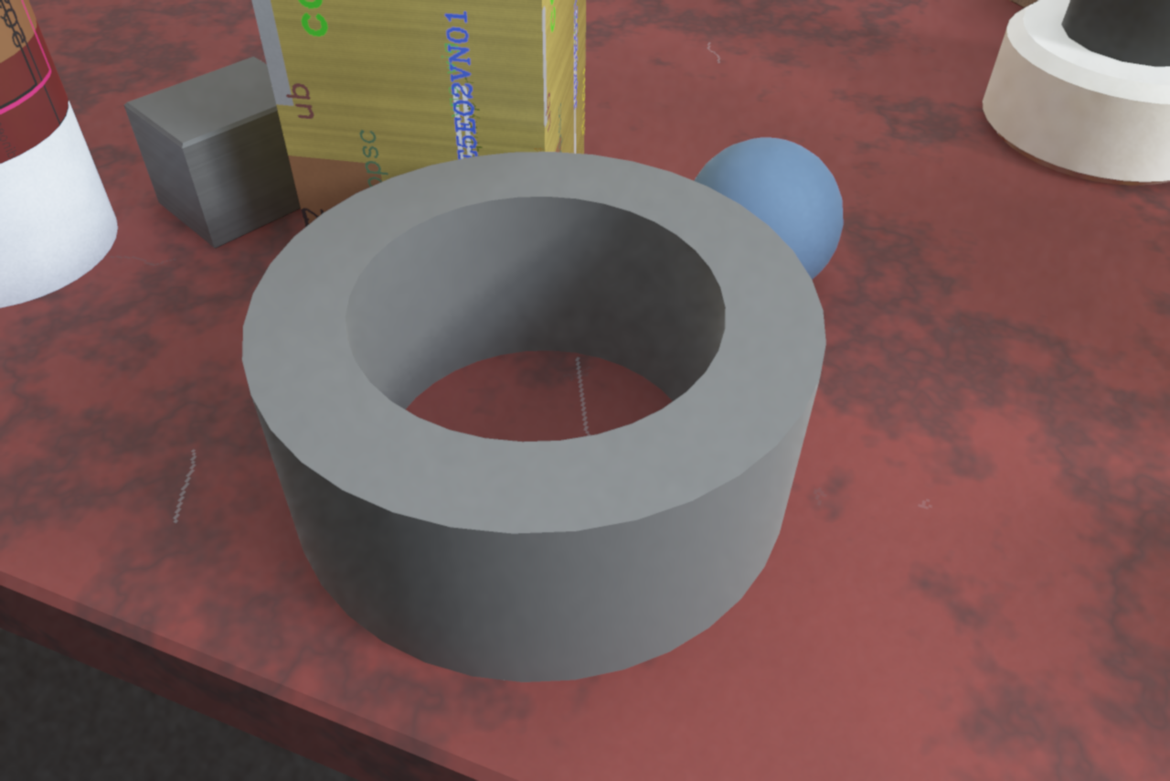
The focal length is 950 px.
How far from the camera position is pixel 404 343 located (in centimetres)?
22.5

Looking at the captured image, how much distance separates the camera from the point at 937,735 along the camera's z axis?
0.583ft

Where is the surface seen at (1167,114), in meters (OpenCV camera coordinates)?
(0.179, -0.085, 0.291)

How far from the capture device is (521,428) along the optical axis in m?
0.232

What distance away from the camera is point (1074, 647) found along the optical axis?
19.1cm

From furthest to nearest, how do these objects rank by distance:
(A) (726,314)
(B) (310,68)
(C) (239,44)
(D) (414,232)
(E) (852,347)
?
(C) (239,44), (E) (852,347), (B) (310,68), (D) (414,232), (A) (726,314)

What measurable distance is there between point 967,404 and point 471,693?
0.143 meters

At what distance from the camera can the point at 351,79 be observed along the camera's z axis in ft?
0.759

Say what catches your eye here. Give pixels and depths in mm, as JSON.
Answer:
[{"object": "block", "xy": [218, 151], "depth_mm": 265}]

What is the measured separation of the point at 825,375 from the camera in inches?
9.70

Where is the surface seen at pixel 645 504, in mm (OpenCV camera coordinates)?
(10, 19, 155)

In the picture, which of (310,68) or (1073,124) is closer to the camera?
(310,68)

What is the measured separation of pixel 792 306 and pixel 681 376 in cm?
4.5

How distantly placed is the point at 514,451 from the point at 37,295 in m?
0.178

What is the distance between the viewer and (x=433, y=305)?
22.7cm

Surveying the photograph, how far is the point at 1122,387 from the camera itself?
0.245 m

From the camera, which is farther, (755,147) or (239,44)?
(239,44)

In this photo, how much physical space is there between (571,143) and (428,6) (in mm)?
74
